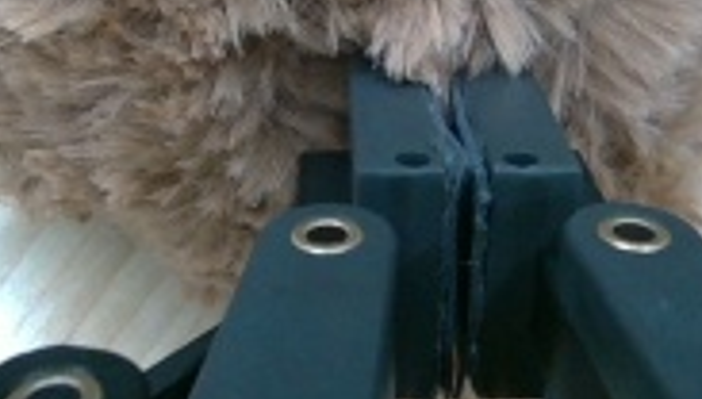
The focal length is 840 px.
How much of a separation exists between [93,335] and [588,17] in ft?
0.368

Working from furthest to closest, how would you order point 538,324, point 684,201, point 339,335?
point 684,201 > point 538,324 > point 339,335

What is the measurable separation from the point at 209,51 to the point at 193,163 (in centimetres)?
1.9

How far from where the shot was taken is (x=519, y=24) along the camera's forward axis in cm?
10.2

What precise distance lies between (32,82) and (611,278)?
8.5 centimetres

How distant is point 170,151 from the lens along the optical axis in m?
0.116

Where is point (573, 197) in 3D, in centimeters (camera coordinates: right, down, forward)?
(2.2, 0.0, 8.4)

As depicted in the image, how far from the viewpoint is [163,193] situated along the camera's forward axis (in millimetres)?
123

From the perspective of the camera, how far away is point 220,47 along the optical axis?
103 millimetres

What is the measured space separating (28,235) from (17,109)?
56 millimetres

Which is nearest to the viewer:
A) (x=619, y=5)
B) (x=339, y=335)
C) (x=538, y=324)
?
(x=339, y=335)

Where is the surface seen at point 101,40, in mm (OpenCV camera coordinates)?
(-33, -21, 109)

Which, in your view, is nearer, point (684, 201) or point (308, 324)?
point (308, 324)

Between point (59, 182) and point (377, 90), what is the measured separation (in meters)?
0.063

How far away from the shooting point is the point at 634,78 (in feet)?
0.371

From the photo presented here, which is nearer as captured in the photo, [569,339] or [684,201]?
[569,339]

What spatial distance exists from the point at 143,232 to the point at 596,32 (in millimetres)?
74

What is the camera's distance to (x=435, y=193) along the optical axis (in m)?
0.084

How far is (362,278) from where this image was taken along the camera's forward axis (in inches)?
2.84

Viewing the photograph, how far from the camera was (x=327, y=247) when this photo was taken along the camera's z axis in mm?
77

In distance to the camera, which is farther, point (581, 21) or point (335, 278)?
point (581, 21)

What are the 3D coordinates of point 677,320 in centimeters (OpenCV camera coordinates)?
(2.6, 1.0, 6.6)

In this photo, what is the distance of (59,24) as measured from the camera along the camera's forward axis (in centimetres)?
10.7
